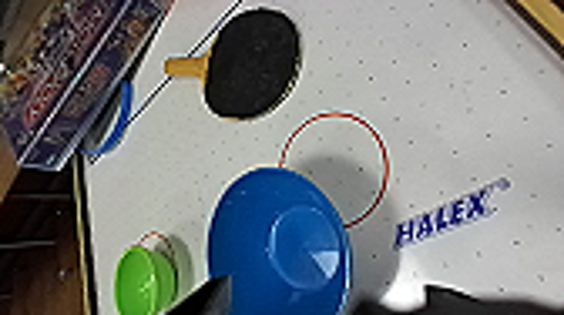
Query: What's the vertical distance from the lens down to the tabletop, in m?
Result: 0.277 m
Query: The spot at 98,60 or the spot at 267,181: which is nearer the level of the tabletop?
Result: the spot at 267,181
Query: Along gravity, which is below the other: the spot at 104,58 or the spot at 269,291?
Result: the spot at 269,291
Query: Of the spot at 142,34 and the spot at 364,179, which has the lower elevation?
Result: the spot at 364,179
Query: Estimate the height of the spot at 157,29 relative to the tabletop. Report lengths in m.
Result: 0.000 m
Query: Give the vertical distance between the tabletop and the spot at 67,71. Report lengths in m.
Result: 0.098 m
